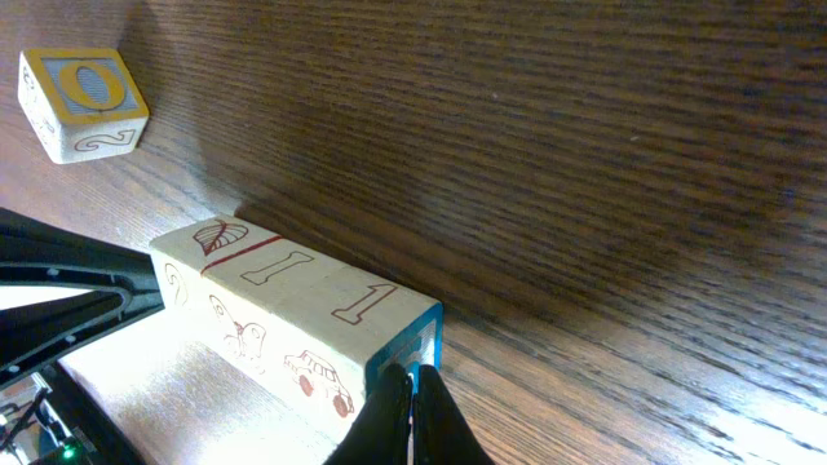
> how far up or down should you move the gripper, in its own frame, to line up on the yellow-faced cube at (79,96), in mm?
Move 53 mm up.
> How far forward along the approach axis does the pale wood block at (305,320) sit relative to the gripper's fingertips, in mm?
Roughly 8 mm.
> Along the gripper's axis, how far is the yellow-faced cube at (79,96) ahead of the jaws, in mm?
I'd say 85 mm.
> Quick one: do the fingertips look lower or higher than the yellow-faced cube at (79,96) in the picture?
The fingertips are lower in the picture.
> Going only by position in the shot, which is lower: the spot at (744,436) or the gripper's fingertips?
In the shot, the spot at (744,436) appears lower than the gripper's fingertips.
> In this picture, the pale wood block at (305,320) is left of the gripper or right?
Left, no doubt.
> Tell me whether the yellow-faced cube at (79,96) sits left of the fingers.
Yep
